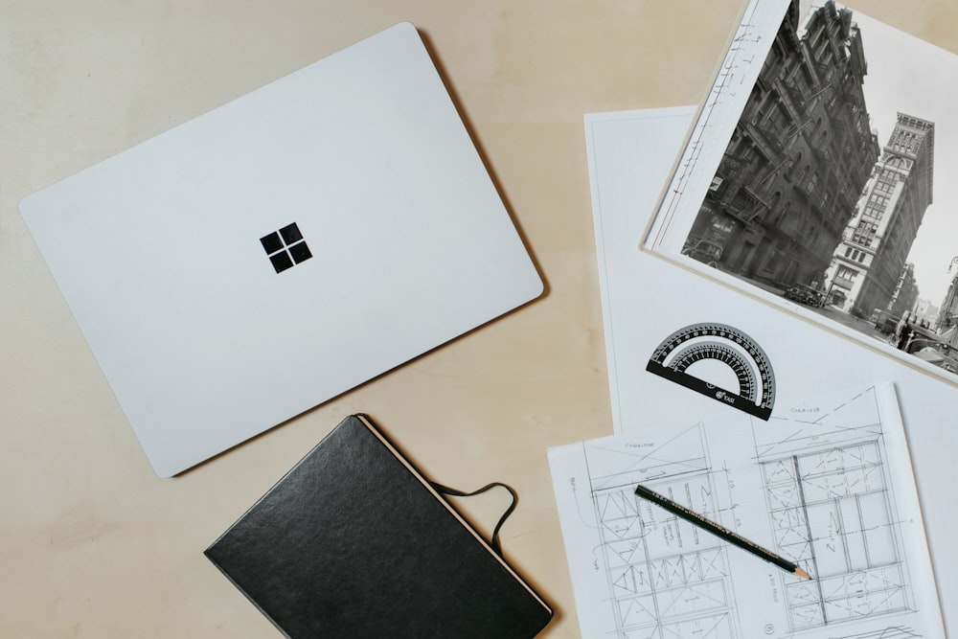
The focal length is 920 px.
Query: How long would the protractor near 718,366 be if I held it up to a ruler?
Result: 0.091 m.
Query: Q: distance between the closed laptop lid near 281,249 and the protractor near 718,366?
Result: 0.332 m.
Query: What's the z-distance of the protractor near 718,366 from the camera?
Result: 0.687 m.
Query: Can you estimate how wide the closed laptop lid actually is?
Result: 0.308 m.
